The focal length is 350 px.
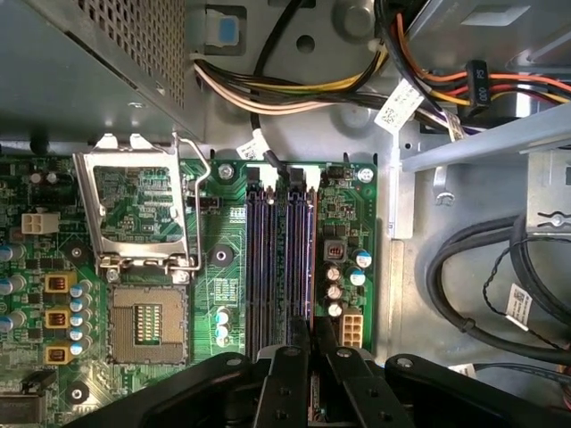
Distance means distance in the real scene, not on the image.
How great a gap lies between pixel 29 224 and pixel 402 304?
197mm

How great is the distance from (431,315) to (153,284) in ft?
0.505

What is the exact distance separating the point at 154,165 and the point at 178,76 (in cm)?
4.1

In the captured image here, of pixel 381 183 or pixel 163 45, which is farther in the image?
pixel 381 183

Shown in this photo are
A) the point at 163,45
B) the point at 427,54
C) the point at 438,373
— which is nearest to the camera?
the point at 438,373

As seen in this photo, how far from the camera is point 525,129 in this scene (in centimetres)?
9.2

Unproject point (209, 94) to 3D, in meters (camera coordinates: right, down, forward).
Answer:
(-0.041, -0.066, 0.187)

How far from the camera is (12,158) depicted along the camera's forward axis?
0.177 m

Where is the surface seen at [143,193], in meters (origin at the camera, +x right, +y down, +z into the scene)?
(-0.073, -0.012, 0.180)

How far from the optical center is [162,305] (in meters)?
0.181

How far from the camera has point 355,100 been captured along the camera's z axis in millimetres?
179

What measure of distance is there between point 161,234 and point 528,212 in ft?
0.548

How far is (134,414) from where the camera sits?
0.077 metres

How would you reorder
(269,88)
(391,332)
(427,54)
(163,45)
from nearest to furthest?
1. (163,45)
2. (427,54)
3. (269,88)
4. (391,332)

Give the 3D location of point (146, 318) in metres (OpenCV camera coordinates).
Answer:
(-0.072, 0.052, 0.182)

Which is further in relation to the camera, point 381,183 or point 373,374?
point 381,183

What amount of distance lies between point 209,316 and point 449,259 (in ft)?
0.451

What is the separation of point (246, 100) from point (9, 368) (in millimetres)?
185

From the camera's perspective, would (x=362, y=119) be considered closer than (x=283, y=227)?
No

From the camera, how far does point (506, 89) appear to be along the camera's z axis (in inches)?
6.58

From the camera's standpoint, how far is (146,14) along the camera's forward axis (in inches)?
4.13

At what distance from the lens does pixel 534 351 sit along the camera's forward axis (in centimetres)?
17.7

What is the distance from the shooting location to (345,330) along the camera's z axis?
175mm
